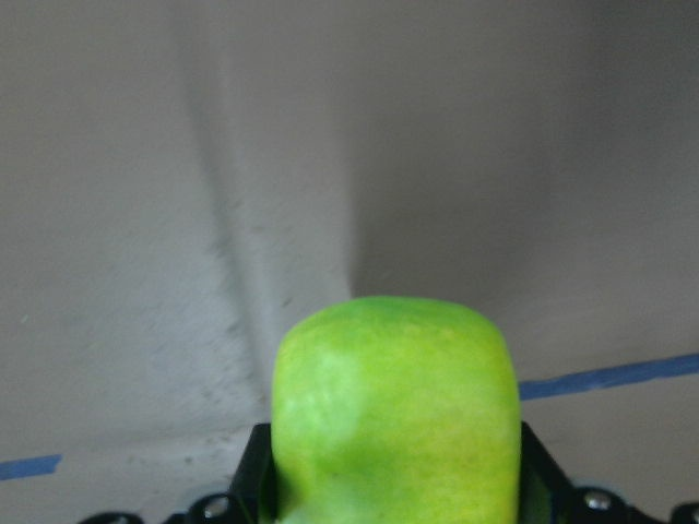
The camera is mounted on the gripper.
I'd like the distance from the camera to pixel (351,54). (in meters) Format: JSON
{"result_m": 0.200}
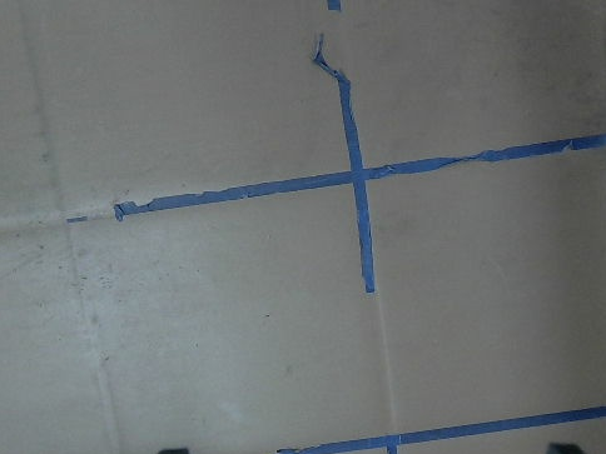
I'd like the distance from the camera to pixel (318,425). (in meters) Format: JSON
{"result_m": 0.512}
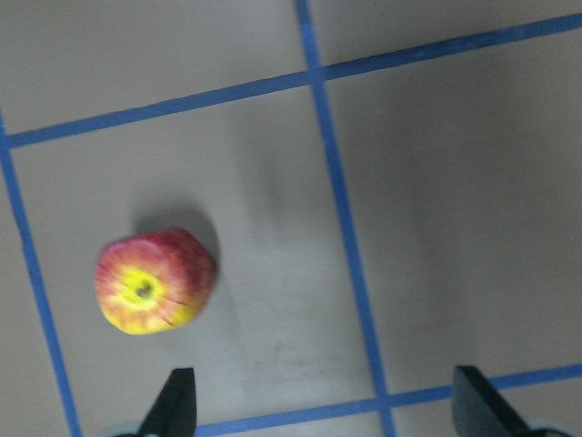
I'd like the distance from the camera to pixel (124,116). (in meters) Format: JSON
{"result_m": 0.303}
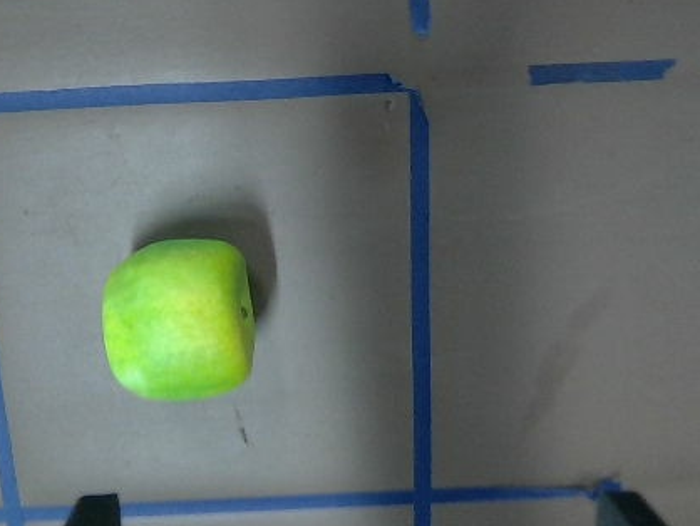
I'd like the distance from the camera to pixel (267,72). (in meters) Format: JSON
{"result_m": 0.383}
